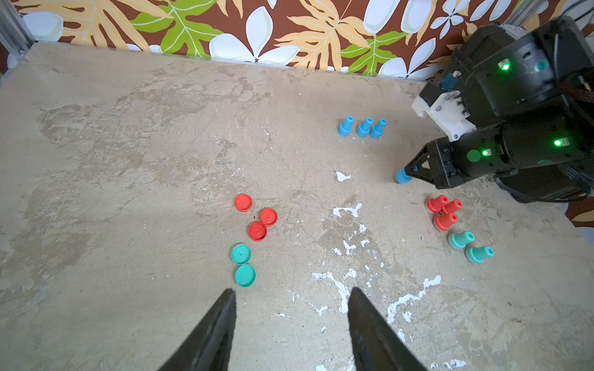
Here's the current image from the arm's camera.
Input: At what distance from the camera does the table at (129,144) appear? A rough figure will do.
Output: 13 inches
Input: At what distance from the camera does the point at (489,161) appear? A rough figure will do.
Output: 10 inches
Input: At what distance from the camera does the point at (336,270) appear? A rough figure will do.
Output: 12 inches
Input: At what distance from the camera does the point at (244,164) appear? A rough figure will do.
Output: 14 inches
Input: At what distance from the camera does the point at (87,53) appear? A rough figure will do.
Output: 17 inches
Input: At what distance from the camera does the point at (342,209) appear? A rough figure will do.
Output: 14 inches
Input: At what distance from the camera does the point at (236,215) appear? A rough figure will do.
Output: 12 inches
